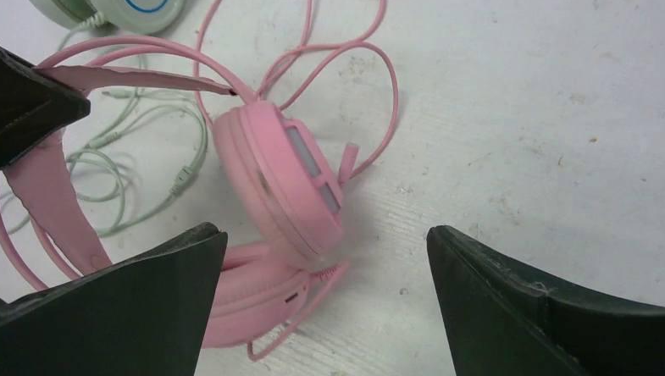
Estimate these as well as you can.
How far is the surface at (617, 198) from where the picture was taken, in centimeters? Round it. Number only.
26

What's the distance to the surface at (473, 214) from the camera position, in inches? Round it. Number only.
11

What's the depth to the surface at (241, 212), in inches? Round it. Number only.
13

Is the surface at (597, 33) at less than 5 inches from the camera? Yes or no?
no

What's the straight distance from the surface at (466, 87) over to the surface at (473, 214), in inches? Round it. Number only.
4

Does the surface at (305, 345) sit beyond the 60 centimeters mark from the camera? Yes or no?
no

